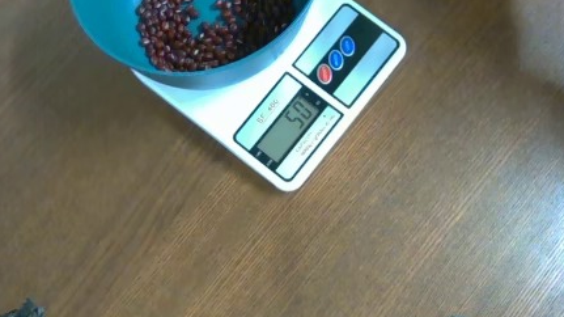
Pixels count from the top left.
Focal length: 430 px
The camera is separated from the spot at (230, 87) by 33.0 centimetres.
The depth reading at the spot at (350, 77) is 33.6 centimetres.
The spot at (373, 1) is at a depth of 37.2 centimetres.
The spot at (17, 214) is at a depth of 33.5 centimetres.
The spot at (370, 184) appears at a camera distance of 33.0 centimetres.
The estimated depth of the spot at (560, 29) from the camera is 35.8 centimetres.
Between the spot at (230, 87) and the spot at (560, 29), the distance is 26.4 centimetres.
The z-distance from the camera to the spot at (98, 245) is 32.4 centimetres.
